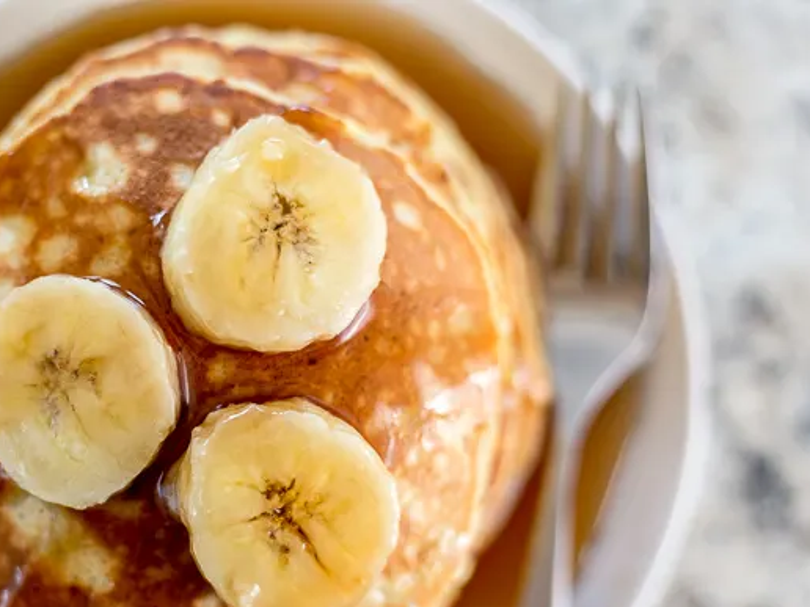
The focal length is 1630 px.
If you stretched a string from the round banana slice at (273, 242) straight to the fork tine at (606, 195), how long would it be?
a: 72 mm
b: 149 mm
a
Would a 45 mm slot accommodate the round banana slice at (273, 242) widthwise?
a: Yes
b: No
a
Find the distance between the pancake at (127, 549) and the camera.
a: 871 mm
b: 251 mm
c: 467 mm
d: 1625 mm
b
